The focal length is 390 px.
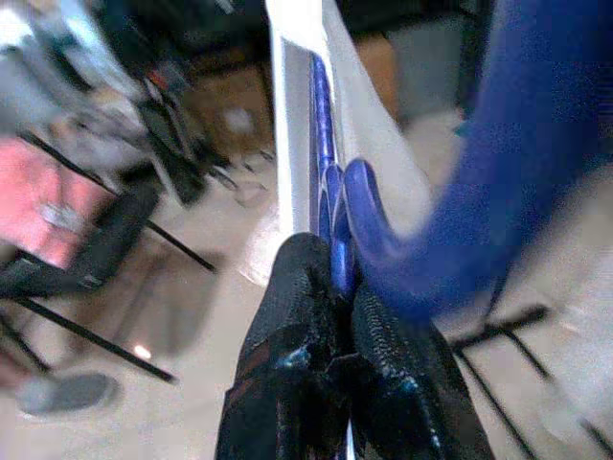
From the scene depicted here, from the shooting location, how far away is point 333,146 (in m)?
0.11

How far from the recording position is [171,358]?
42.64 inches

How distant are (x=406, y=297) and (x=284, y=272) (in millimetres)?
23

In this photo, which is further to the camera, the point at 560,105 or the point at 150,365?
the point at 150,365

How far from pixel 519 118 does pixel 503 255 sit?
25 mm

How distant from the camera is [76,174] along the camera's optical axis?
0.97 meters

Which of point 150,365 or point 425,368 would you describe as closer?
point 425,368

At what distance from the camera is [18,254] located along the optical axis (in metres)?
0.90

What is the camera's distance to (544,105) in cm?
6.2

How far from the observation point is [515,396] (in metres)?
0.81

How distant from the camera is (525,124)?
0.212ft

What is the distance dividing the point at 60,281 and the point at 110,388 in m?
0.39

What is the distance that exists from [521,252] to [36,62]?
0.31m

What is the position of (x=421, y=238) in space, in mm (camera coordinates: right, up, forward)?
(24, -3, 77)

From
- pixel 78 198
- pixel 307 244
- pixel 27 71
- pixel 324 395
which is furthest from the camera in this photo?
pixel 78 198

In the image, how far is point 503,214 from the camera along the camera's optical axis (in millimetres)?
71

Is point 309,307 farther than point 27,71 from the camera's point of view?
No

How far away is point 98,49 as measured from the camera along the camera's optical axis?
243mm

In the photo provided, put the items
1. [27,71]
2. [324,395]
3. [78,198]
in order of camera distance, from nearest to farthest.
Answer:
[324,395] → [27,71] → [78,198]

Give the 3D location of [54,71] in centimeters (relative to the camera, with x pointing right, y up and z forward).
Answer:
(-17.1, 10.5, 26.0)

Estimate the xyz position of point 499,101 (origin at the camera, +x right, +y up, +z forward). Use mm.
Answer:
(34, 22, 66)

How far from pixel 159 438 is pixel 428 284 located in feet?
3.45

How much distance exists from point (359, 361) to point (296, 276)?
0.02 m
